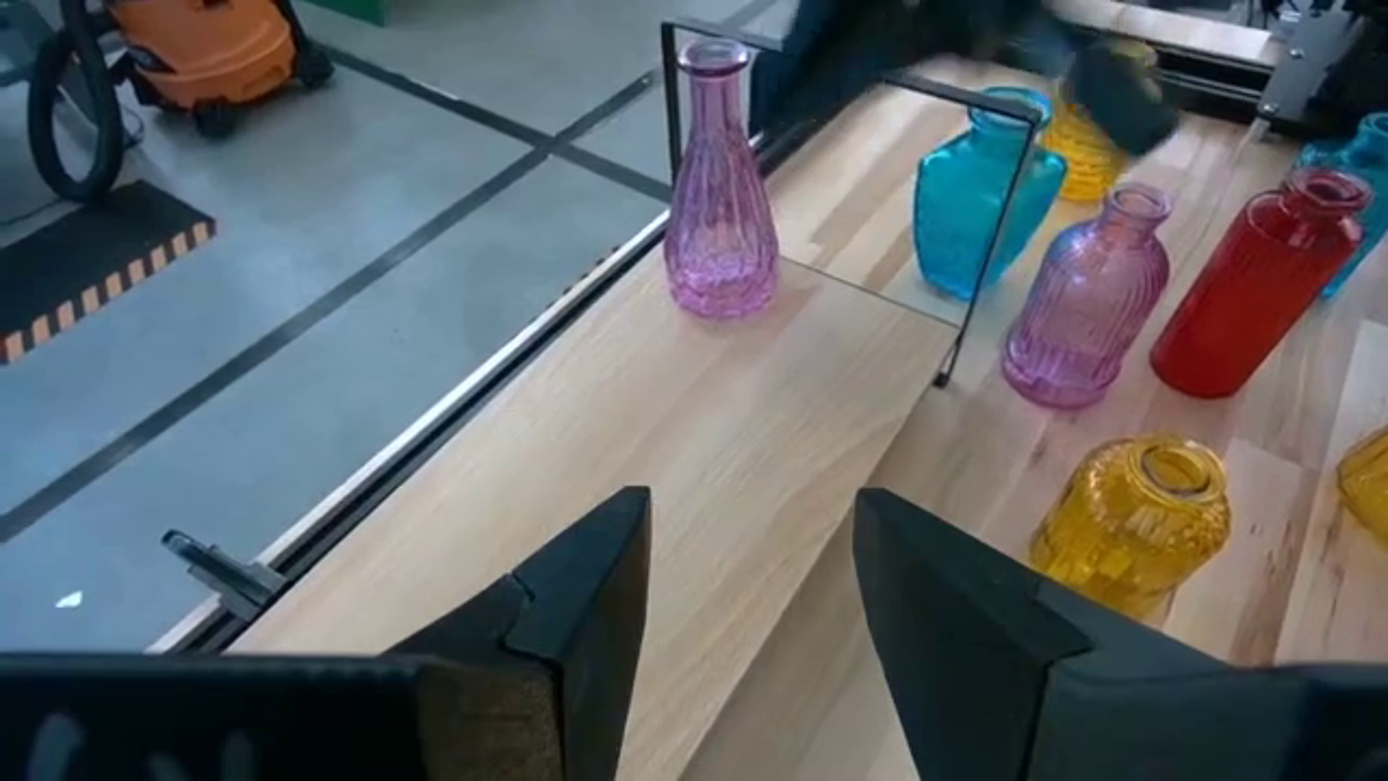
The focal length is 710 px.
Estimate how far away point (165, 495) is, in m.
1.444
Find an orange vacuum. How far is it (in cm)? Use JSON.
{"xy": [213, 50], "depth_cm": 222.0}
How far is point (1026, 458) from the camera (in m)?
0.399
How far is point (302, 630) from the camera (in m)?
0.316
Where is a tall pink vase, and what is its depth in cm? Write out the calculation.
Pixel: (1107, 270)
Endpoints: (1035, 402), (1149, 188)
Apparent size = sqrt((1149 - 1035)**2 + (402 - 188)**2) = 242 px
True size ~ 13.1 cm
Depth = focal length * true size / apparent size = 710 * 13.1 / 242 = 38.4 cm
